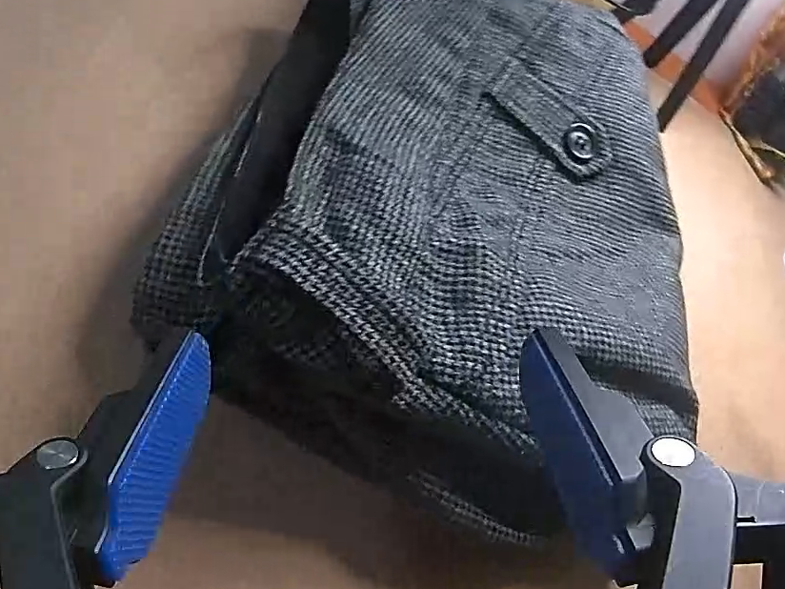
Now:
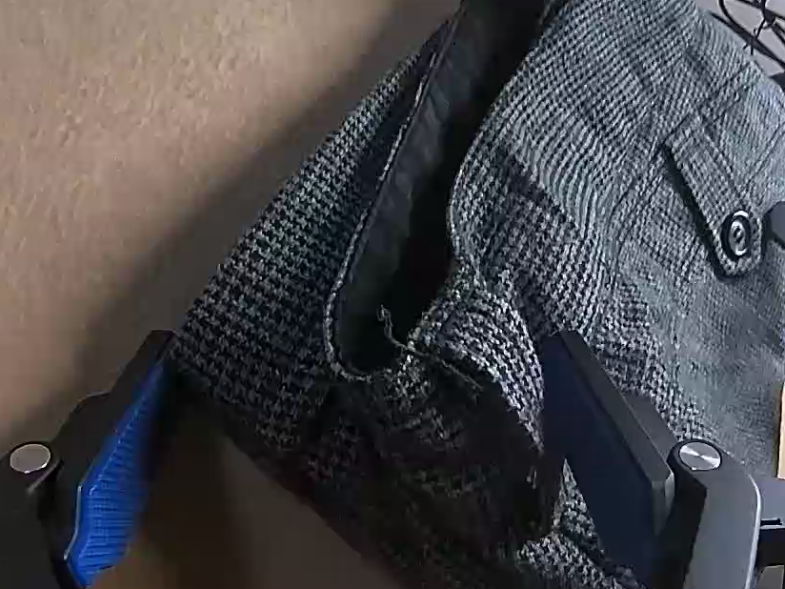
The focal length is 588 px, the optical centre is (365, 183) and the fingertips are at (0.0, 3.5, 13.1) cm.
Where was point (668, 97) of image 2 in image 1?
[480, 55]
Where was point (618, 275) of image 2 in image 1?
[452, 199]
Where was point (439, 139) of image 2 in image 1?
[281, 135]
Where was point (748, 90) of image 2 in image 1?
[561, 23]
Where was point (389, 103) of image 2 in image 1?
[243, 127]
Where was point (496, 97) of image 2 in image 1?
[322, 96]
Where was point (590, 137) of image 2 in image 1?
[410, 105]
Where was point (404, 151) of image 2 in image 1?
[252, 151]
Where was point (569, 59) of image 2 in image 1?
[378, 53]
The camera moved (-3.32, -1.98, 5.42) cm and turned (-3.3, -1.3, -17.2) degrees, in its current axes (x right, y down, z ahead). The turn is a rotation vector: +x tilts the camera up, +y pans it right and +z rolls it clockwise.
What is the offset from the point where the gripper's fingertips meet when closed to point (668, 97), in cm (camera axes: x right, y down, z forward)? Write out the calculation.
In image 1: (480, 55)
Lens distortion: too large to triangulate
Depth ≈ 18.2 cm
Right of the camera ≈ 10.4 cm
Down from the camera ≈ -3.0 cm
From the fingertips = (right, down, depth) − fingertips = (10.4, -3.0, 18.2) − (0.0, 3.5, 13.1) = (10.4, -6.5, 5.1) cm
Would closing now pinch that exact spot? no
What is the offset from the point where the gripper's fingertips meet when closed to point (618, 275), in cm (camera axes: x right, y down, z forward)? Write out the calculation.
In image 1: (452, 199)
Lens distortion: too large to triangulate
Depth ≈ 14.6 cm
Right of the camera ≈ 6.8 cm
Down from the camera ≈ 2.5 cm
From the fingertips = (right, down, depth) − fingertips = (6.8, 2.5, 14.6) − (0.0, 3.5, 13.1) = (6.8, -1.0, 1.5) cm
Would closing now pinch that exact spot? no
